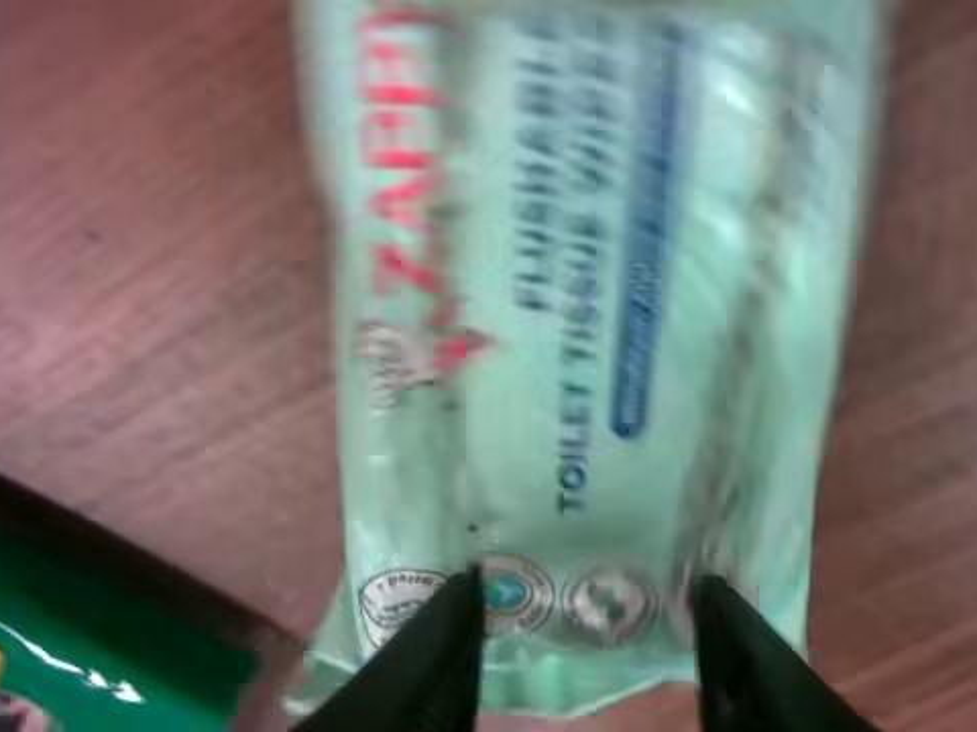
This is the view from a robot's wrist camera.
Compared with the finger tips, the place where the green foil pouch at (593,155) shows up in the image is higher.
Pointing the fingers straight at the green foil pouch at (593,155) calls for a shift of 0.0 centimetres to the right and 5.9 centimetres up.
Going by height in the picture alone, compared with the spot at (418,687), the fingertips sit higher.
